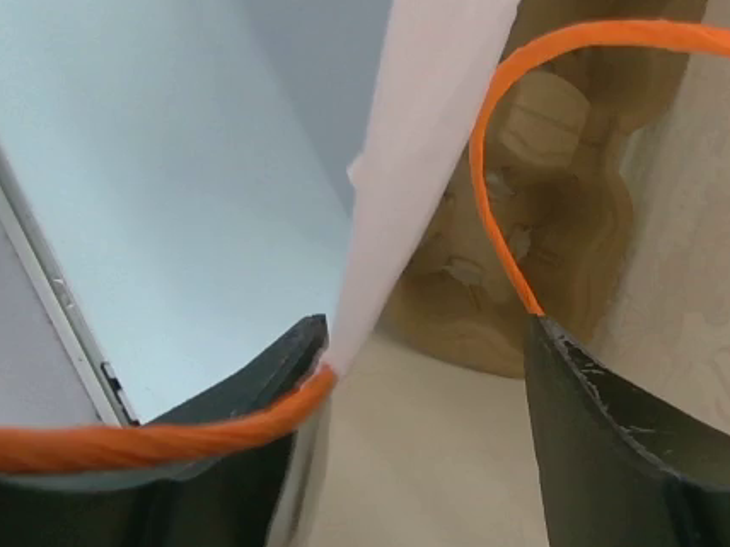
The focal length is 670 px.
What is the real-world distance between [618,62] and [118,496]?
0.28m

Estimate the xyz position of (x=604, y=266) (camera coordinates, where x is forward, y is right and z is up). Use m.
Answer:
(0.290, 0.109, 0.003)

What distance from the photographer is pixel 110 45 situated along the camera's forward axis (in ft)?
1.09

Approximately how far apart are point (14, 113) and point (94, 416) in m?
0.20

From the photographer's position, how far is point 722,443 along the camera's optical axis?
2.66 inches

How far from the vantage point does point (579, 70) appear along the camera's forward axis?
0.910 feet

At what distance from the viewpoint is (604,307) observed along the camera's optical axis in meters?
0.30

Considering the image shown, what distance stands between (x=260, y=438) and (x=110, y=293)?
0.32m

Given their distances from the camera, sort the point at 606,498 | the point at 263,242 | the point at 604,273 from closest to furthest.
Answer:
the point at 606,498 < the point at 604,273 < the point at 263,242

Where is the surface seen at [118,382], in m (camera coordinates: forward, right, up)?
(0.396, -0.139, -0.061)

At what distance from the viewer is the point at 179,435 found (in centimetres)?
7.8

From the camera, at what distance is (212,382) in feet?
1.26

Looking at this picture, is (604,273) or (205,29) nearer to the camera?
(604,273)

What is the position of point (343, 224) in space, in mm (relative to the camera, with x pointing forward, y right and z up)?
(348, -10, 27)

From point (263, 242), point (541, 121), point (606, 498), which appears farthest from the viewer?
point (263, 242)

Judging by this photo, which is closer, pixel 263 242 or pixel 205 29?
pixel 205 29

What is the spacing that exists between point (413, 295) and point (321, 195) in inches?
3.38

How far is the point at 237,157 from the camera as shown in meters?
0.34

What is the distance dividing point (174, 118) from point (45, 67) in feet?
0.22

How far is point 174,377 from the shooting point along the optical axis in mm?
385

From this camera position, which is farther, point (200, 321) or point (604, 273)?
point (200, 321)

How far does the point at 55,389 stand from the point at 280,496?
38.1cm

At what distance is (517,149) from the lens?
0.28 metres
